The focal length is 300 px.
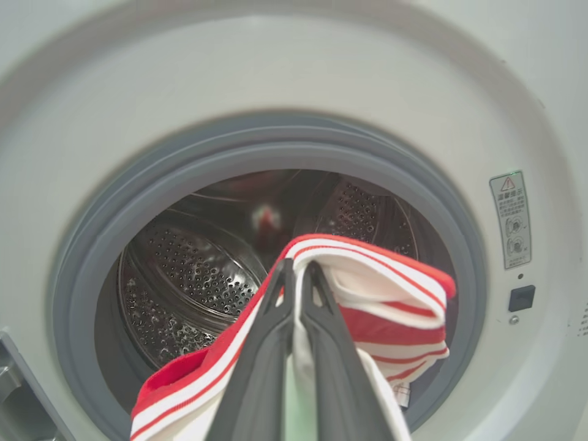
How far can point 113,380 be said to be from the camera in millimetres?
223

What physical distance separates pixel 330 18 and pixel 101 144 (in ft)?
0.402

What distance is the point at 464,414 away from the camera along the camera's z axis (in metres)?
0.247

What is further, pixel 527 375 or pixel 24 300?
pixel 527 375

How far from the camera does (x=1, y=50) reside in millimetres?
118

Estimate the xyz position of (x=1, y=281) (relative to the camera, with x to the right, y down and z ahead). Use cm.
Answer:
(-16.2, 3.3, 15.8)

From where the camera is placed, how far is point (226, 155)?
0.154 metres

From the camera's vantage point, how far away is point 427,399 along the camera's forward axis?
0.784 feet

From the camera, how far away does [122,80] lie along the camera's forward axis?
13.7cm

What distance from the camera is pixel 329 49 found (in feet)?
0.471

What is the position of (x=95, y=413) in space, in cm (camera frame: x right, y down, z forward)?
(-14.0, 13.6, 20.0)

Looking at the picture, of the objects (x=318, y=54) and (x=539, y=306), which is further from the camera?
(x=539, y=306)

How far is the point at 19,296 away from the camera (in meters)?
0.164

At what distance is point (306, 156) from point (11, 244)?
163mm

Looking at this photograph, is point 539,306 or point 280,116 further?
point 539,306

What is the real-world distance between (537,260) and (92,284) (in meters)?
0.295

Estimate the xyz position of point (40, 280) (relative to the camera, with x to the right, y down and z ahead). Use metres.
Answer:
(-0.145, 0.034, 0.165)

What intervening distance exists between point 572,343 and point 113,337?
14.82 inches

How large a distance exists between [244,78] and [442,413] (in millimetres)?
303

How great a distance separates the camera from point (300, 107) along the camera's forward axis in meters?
0.155

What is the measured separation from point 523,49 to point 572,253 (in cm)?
14.0
